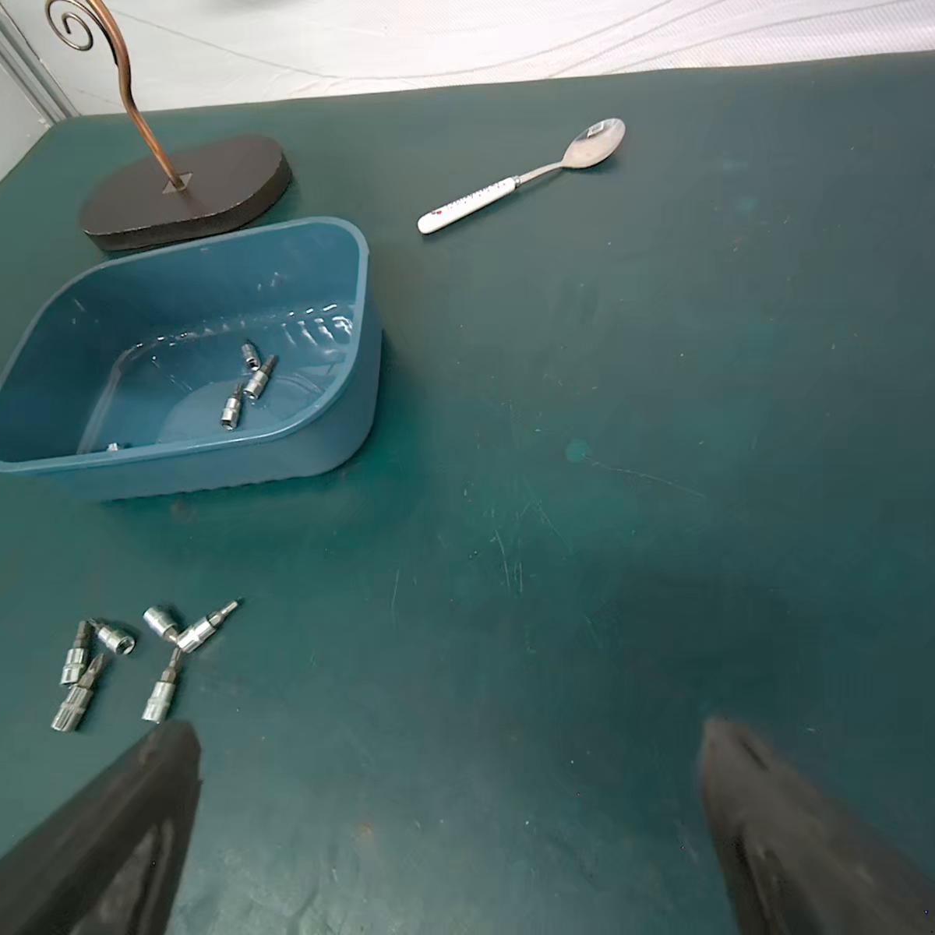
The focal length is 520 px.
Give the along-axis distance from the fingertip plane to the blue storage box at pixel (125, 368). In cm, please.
About 34.3 cm.

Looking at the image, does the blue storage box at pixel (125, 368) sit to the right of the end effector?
No.

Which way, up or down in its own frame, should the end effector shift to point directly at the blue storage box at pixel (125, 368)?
Down.

